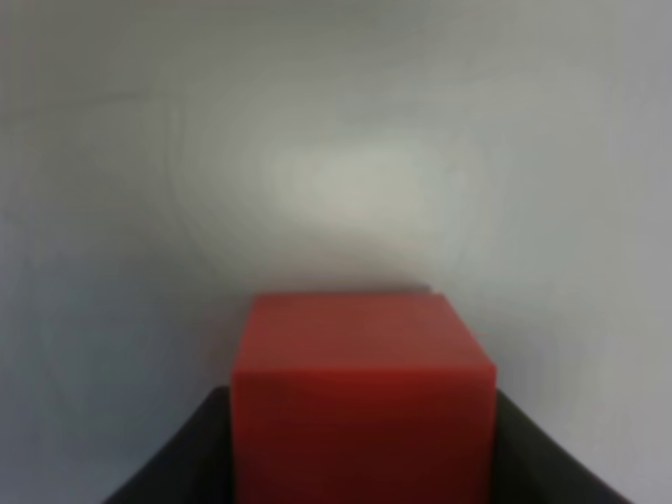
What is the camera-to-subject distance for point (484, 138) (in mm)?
135

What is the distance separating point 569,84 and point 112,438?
124mm

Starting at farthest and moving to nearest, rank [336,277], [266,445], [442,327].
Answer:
[336,277] > [442,327] > [266,445]

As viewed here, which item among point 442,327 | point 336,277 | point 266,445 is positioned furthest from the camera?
point 336,277

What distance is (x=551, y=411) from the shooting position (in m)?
0.156

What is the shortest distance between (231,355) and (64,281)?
0.038m

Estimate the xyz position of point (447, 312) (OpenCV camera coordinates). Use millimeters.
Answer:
(22, 13, 127)

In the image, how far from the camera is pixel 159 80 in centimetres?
12.3

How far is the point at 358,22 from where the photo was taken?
125 mm

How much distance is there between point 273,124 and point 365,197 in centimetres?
2.5

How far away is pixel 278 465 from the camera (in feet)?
0.317

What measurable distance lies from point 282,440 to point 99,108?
0.237 feet

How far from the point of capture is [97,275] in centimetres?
13.2

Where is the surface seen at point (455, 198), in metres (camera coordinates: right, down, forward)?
(0.026, -0.011, 0.138)

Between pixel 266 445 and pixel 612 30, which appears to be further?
pixel 612 30

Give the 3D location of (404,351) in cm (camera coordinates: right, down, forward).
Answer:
(1.1, 1.7, 10.3)

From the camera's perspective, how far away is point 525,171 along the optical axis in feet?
0.453

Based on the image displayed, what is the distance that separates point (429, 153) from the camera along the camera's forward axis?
13.4 centimetres

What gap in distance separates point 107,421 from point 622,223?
0.122 meters

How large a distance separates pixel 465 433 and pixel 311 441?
2.3 centimetres

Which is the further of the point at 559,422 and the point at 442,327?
the point at 559,422

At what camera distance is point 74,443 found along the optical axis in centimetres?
14.1

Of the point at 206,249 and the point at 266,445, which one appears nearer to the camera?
the point at 266,445
